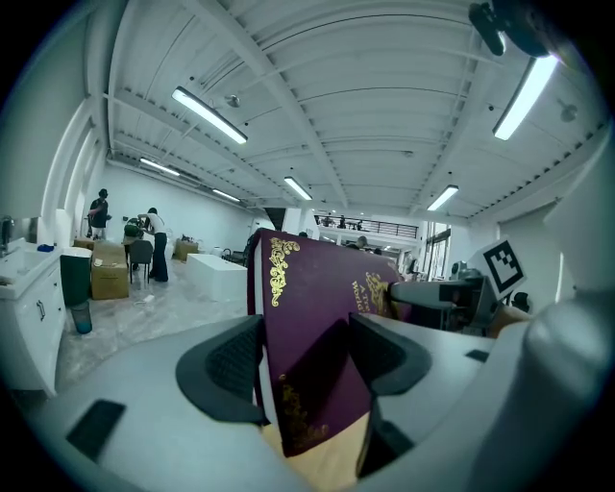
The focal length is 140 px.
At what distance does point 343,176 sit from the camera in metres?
2.918

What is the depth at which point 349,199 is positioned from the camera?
4.119 metres

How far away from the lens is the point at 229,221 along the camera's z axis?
494.8 cm

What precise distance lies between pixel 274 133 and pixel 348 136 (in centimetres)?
113.7

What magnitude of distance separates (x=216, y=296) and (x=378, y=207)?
454.3 centimetres

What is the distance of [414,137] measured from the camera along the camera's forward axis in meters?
1.386

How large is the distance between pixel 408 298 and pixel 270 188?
443.1 cm

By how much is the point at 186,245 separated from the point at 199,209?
125.6 cm

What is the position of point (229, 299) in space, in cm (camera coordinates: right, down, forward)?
(-139.6, 101.1, 238.9)

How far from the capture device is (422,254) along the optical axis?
19.212ft

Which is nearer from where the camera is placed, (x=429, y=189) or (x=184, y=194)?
(x=429, y=189)

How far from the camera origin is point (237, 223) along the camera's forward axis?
5.194 meters

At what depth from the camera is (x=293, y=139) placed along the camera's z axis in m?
2.055

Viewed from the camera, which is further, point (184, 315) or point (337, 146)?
point (337, 146)

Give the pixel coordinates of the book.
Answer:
(317, 289)

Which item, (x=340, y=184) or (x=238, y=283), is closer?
(x=238, y=283)

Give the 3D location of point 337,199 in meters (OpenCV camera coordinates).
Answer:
(1.005, -1.398, 4.322)

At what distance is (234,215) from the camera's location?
16.576ft
